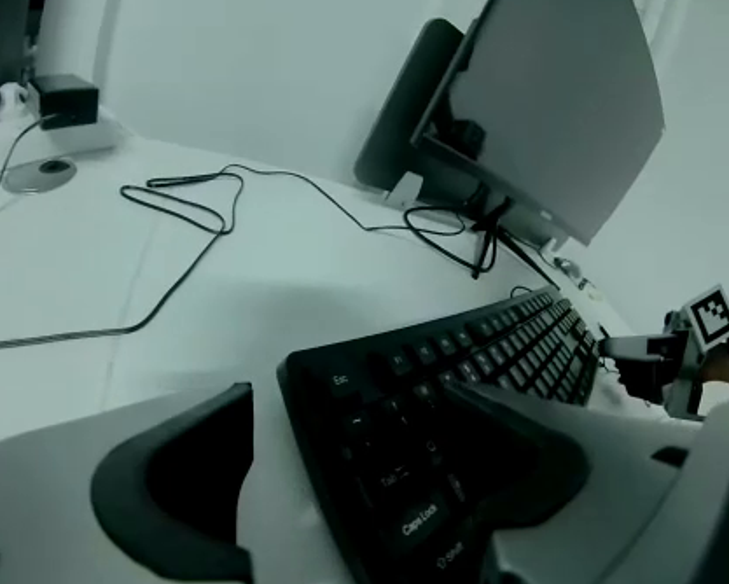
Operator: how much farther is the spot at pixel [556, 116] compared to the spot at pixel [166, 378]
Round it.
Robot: 15cm.
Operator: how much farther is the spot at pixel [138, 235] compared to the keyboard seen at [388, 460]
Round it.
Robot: 4cm.
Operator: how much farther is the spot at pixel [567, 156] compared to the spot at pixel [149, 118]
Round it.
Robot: 6cm.
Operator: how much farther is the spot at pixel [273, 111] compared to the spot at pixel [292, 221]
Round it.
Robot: 7cm.
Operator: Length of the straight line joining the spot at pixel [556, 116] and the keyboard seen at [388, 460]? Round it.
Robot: 40cm.
